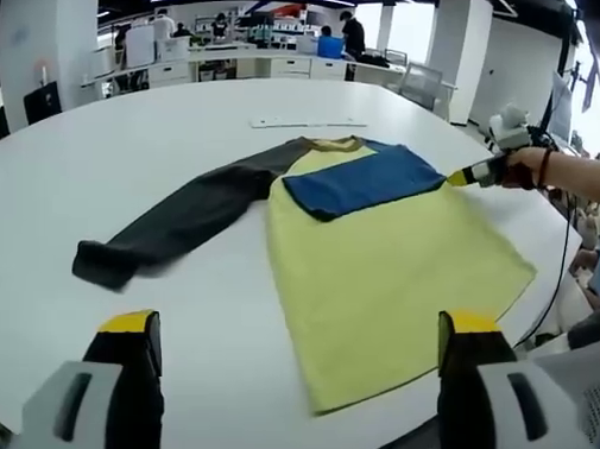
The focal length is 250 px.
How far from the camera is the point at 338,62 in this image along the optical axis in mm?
2159

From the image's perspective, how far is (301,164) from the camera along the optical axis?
40.0cm

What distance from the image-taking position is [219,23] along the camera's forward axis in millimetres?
4201

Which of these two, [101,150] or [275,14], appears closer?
[101,150]

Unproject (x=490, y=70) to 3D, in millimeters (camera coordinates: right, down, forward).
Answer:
(3859, -2991, 3196)

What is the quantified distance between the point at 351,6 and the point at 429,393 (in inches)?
317.99

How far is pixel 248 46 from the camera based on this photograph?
3840mm

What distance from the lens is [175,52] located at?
164.4cm

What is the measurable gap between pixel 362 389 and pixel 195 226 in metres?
0.240

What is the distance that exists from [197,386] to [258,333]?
0.233 ft

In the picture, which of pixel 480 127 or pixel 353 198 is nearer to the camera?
pixel 353 198

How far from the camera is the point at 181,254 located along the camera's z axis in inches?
9.76

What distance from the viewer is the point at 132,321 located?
8.3 cm

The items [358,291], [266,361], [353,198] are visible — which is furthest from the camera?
[353,198]

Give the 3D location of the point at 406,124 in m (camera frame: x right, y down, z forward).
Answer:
(0.327, -0.300, 0.668)

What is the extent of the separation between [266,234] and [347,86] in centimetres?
97.2

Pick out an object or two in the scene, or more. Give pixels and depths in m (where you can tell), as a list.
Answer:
- thin pale strip [309, 122]: 0.563 m
- collar [335, 145]: 0.465 m
- white round table [83, 168]: 0.354 m
- cable [559, 274]

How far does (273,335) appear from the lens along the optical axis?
19.8 cm
